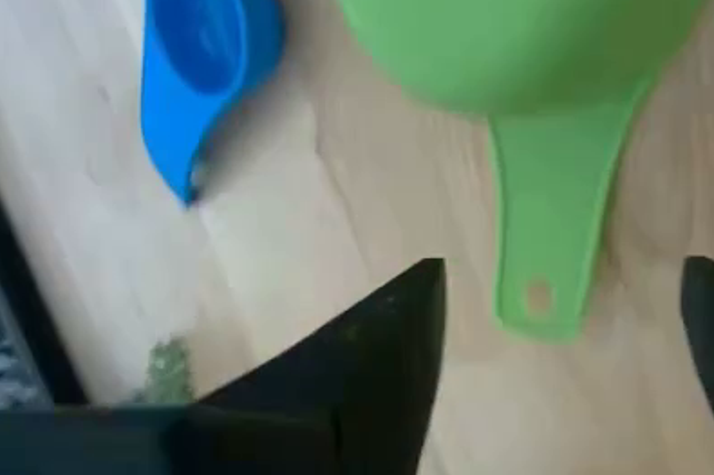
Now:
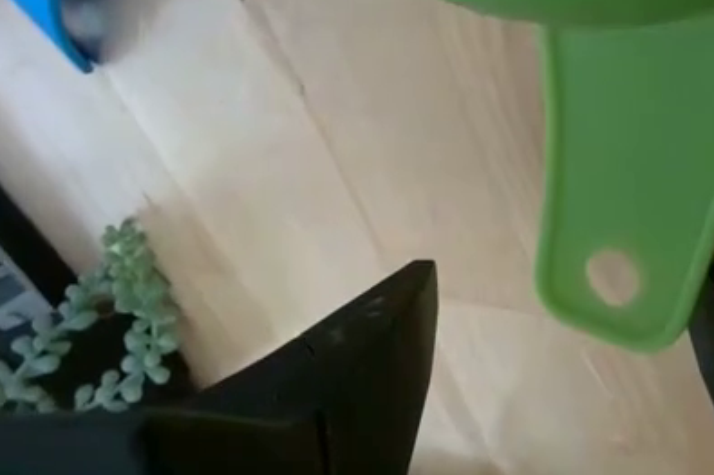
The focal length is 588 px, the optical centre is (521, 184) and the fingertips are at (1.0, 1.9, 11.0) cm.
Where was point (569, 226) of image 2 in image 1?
[512, 271]
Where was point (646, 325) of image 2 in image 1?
[559, 325]
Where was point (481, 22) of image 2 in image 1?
[462, 148]
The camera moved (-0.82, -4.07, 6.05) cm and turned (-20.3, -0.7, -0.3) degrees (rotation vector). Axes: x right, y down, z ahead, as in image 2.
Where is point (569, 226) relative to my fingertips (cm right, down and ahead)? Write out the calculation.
Same point in image 1: (512, 271)
Lens distortion: small
Corrected for the turn = (512, 271) rotated by (20.3, 0.7, 0.3) degrees = (519, 60)
Parallax in y = 60 - 226 = -166 px
Pixels from centre = 60 - 184 = -124 px
Depth = (focal length * move down - pixels from centre * move ahead) / parallax = (588 * (-4.07) - (-124) * 6.05) / (-166) = (-2393.16 - (-750.2)) / (-166) = -1642.96 / (-166) = 9.9 cm
Right of the camera = (x - centre x) * depth / focal length = (569 - 521) * 9.9 / 588 = 0.8 cm
Down from the camera = (y - centre y) * depth / focal length = (226 - 184) * 9.9 / 588 = 0.7 cm
From the fingertips = (right, down, depth) - fingertips = (0.8, 0.7, 9.9) - (1.0, 1.9, 11.0) = (-0.2, -1.2, -1.1) cm
Would the fingertips close on that exact spot? maybe
